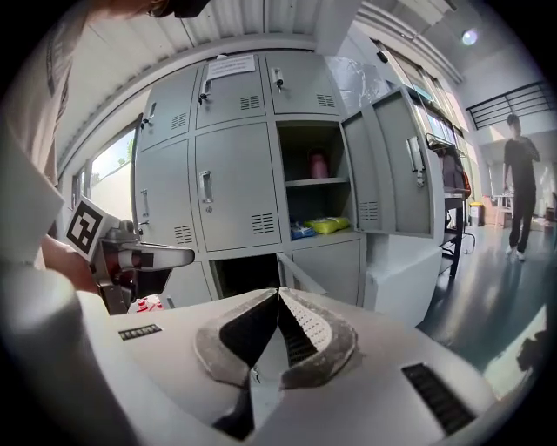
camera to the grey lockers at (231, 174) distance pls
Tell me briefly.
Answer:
Estimated at 39.5 cm.
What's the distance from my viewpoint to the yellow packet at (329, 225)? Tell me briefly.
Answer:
Approximately 47.7 cm.
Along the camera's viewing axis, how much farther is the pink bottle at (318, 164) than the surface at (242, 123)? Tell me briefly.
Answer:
16.1 cm farther.
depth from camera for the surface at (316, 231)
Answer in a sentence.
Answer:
It's roughly 50.5 cm from the lens.
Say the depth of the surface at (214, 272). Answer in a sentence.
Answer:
I'd estimate 43.2 cm.
